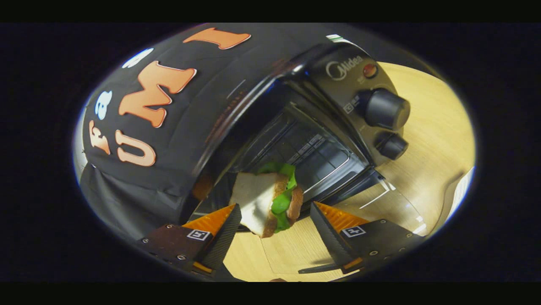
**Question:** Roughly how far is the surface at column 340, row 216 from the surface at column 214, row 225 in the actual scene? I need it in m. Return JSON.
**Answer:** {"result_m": 0.108}

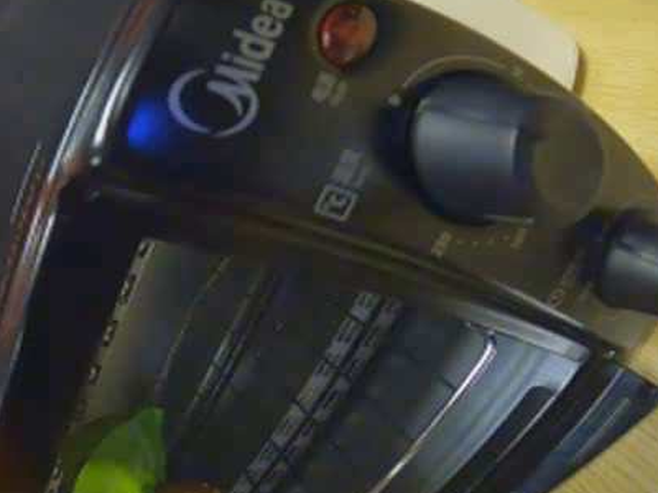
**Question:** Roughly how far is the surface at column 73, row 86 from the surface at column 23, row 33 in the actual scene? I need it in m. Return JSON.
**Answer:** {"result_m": 0.085}

